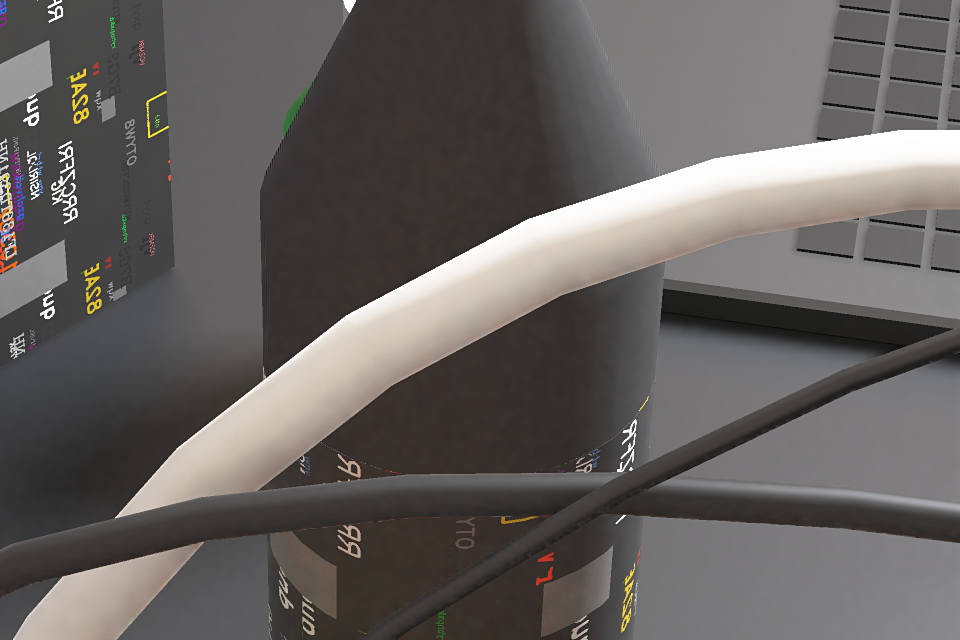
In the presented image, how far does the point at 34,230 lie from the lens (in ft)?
2.513

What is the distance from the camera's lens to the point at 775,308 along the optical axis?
2.618 feet

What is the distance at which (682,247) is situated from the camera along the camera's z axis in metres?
0.380

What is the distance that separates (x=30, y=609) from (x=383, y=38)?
262 mm

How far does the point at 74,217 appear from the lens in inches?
30.55

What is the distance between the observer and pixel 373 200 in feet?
1.641

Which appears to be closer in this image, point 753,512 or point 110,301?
point 753,512

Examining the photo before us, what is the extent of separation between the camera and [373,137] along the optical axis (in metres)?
0.498

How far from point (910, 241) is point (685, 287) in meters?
0.069

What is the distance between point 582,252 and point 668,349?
42.3cm

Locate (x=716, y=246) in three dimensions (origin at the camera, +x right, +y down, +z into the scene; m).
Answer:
(0.067, -0.021, 0.814)

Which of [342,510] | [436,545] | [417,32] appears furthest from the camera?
[436,545]

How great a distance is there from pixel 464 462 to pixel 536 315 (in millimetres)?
35

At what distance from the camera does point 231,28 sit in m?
0.919

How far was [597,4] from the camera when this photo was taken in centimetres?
91.4

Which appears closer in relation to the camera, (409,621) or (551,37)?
(409,621)

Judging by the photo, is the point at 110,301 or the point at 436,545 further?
the point at 110,301

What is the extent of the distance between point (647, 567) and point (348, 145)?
251 mm

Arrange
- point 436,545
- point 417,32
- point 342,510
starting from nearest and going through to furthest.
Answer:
point 342,510, point 417,32, point 436,545

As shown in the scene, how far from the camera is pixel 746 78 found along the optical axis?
88.3 centimetres

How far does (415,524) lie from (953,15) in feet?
1.436

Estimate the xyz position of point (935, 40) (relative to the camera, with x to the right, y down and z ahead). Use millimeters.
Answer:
(143, -88, 901)

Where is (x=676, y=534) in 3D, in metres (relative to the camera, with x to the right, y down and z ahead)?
(0.050, 0.055, 0.736)
